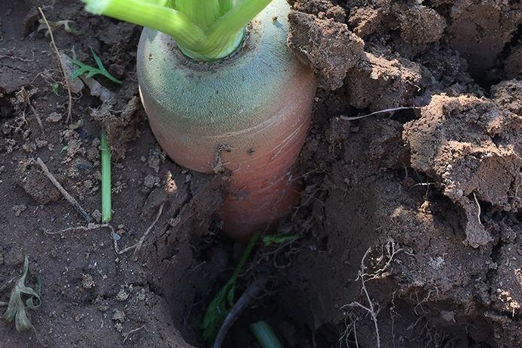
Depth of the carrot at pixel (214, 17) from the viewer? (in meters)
Around 0.25 meters

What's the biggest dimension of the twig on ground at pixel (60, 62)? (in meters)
Around 0.04 meters

